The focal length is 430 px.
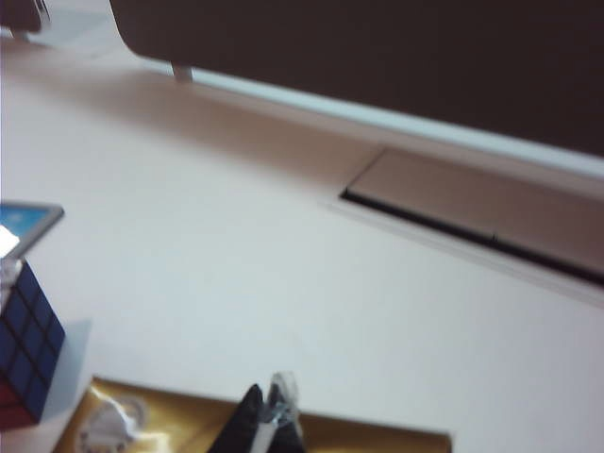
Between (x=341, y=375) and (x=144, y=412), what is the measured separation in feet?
0.358

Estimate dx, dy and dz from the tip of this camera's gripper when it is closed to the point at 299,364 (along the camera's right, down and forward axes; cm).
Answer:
(0.5, 3.9, 13.8)

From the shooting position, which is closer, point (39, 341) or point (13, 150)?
point (39, 341)

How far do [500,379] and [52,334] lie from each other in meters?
0.241

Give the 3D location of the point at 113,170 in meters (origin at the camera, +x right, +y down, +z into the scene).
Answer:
(-0.179, -0.051, 0.398)

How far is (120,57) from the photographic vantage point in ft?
2.161

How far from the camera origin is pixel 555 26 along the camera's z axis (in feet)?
1.024

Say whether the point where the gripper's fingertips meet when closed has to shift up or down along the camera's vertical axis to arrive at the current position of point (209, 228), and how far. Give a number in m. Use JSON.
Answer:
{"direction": "up", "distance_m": 0.034}

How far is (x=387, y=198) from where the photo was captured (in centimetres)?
35.1

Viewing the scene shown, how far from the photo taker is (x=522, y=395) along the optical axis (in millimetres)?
217

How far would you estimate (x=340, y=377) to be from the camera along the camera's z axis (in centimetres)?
22.7

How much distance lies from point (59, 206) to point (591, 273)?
1.290 ft

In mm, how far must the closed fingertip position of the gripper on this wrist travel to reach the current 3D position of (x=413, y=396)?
146

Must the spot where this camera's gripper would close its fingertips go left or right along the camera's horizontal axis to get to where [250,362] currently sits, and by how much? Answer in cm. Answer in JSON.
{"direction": "left", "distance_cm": 2.2}

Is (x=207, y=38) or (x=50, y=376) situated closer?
(x=50, y=376)

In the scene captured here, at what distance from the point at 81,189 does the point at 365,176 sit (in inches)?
9.75

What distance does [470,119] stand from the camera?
1.264 ft

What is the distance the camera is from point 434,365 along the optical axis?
231 millimetres

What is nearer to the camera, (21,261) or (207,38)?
(21,261)

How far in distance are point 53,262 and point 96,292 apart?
1.96 inches

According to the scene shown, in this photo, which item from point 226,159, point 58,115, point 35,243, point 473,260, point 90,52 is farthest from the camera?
point 90,52

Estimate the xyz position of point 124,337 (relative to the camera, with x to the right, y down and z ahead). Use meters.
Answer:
(-0.107, 0.065, 0.251)

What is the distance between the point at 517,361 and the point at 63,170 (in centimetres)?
39.8

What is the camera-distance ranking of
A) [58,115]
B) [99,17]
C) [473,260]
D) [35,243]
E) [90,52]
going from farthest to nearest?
[99,17] > [90,52] > [58,115] > [35,243] > [473,260]

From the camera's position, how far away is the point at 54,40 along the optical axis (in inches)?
29.37

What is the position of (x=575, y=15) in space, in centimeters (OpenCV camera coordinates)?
(18.8, -14.8, 30.1)

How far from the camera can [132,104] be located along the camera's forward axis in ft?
1.691
